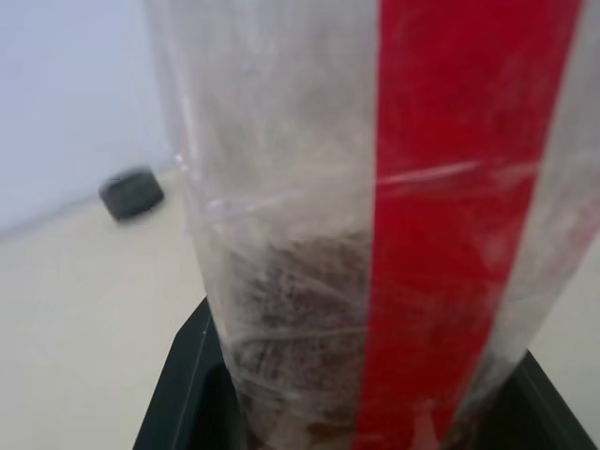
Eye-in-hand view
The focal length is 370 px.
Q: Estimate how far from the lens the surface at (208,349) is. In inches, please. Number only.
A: 2.6
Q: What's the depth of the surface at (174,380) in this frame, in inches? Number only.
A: 2.5
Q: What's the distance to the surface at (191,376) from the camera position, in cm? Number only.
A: 6.1
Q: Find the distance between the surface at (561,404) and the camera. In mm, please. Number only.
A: 64
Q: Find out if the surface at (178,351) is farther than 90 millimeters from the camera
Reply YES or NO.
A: NO
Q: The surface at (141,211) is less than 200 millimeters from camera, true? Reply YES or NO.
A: NO
